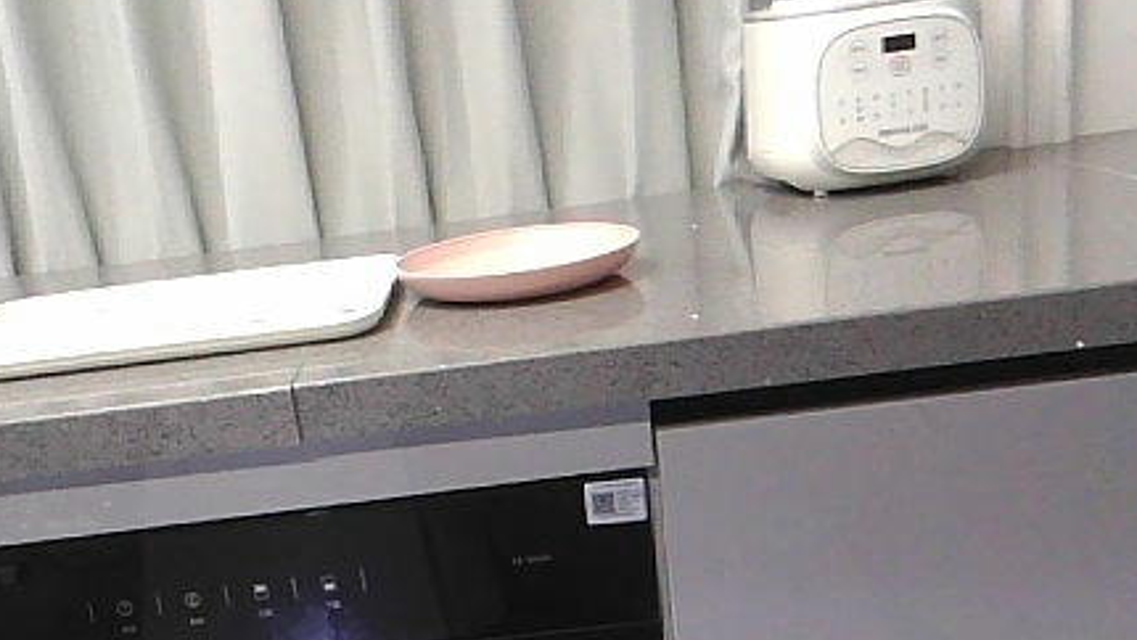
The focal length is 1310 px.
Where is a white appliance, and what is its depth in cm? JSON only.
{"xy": [863, 48], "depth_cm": 115.9}
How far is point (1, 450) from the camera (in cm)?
84.9
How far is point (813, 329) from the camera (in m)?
0.805
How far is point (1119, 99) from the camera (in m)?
1.374
